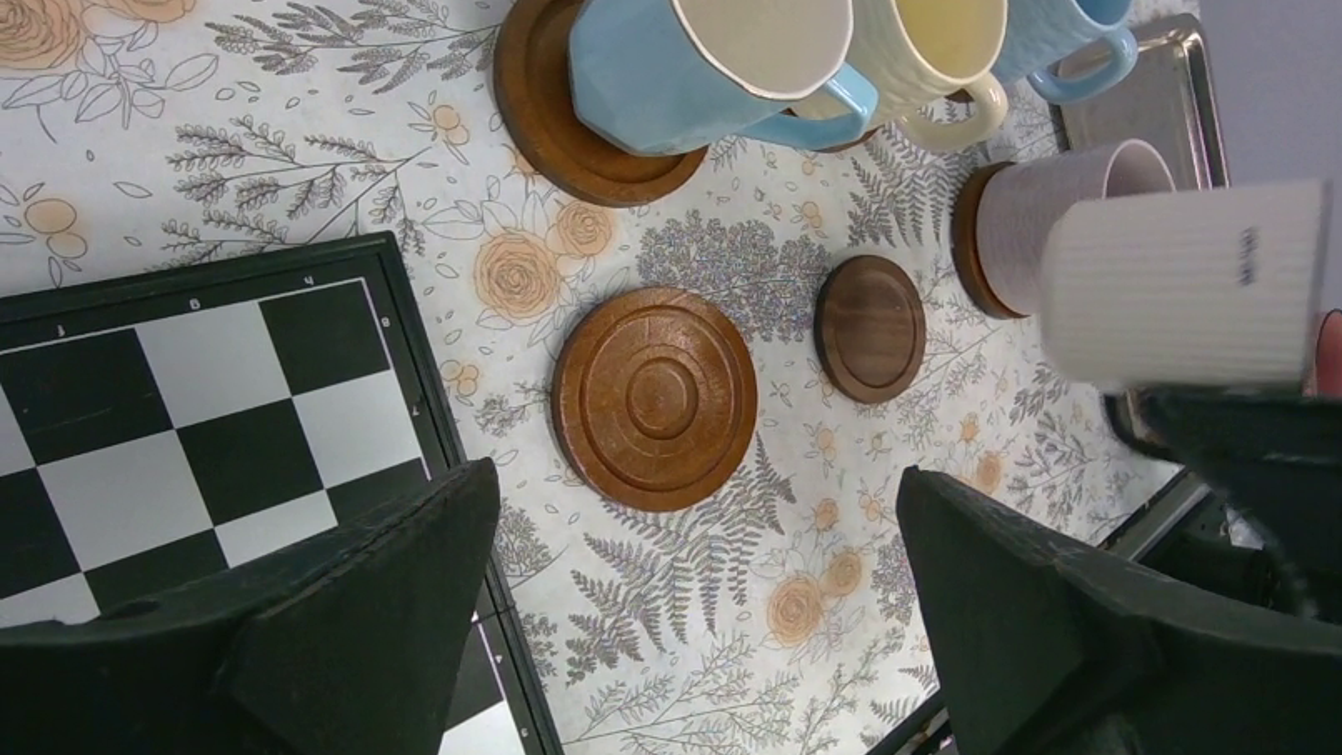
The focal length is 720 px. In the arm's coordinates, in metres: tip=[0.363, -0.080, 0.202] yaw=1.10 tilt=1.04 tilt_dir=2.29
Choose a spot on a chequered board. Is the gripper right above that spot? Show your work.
Chequered board: pixel (184, 424)
Going straight down, the gripper lands at: (467, 457)
Gap right in the picture ≈ -0.098 m
Gap up in the picture ≈ 0.013 m
Picture right, in the arm's axes = (cos(yaw), sin(yaw)) = (cos(1.10), sin(1.10)) = (0.454, 0.891)
Picture up, in the arm's axes = (-sin(yaw), cos(yaw)) = (-0.891, 0.454)
Move = gap right × picture right + gap up × picture up = -0.098 × (0.454, 0.891) + 0.013 × (-0.891, 0.454) = (-0.056, -0.081) m
Target = tip + move = (0.363, -0.080) + (-0.056, -0.081) = (0.307, -0.161) m
Length of the move = √((-0.056)² + (-0.081)²) = 0.098 m
Lined up (within 0.02 m)? 0.098 ≥ 0.02, so no
